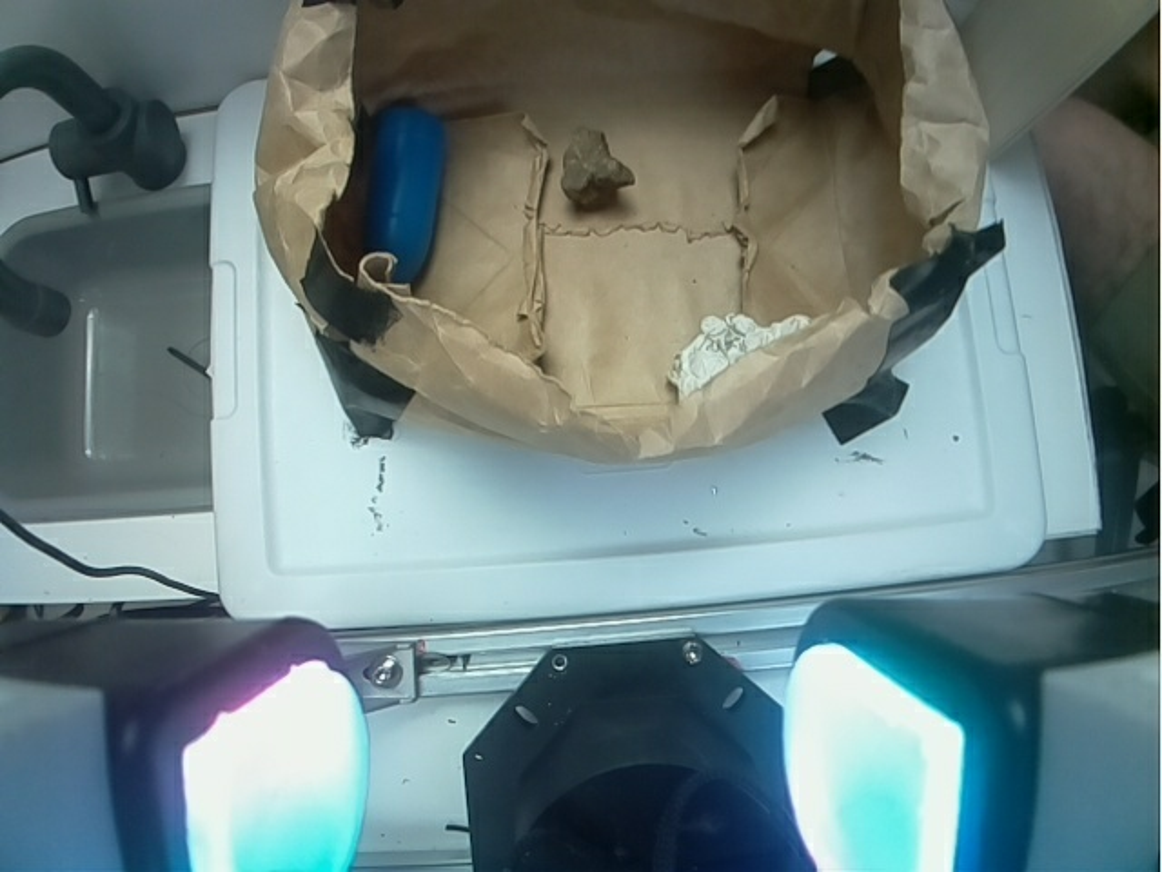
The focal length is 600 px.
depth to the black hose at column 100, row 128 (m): 0.298
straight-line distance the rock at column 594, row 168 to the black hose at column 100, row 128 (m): 0.268
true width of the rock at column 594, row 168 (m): 0.029
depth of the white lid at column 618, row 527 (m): 0.297
